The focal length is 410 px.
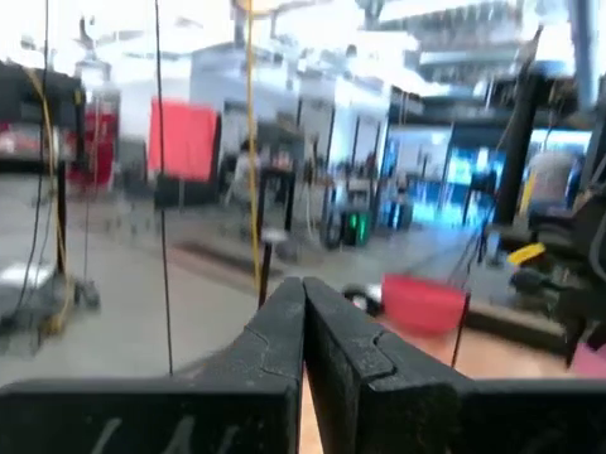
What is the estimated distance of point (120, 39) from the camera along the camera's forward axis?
177.81 inches

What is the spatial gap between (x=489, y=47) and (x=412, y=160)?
1395mm

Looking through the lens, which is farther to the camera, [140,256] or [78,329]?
[140,256]

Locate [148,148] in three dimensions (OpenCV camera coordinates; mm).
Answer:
(-1817, -925, 4656)

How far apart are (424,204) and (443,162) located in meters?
0.548

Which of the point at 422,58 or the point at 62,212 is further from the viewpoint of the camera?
the point at 422,58

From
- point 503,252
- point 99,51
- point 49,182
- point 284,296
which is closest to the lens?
point 284,296

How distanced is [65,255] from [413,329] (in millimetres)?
2621

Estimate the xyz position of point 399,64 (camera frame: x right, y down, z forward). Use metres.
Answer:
(1.129, -1.918, 4.956)

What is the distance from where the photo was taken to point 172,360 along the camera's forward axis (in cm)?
202.5

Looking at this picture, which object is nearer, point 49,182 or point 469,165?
point 49,182

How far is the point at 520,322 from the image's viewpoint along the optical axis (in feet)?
2.469

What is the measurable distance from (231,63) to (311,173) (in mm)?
2008

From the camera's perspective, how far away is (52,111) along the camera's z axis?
2.238 m

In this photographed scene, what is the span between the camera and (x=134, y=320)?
236.1cm

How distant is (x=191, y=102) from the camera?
198.19 inches

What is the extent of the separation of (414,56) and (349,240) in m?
2.293

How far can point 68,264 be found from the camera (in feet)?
9.997

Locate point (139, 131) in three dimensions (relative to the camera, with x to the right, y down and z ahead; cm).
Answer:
(-192.6, -112.1, 466.1)

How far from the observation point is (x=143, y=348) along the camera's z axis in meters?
2.075

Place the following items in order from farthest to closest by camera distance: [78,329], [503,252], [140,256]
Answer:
1. [140,256]
2. [78,329]
3. [503,252]

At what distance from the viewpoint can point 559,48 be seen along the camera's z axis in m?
4.044

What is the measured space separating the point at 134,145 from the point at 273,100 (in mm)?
1769
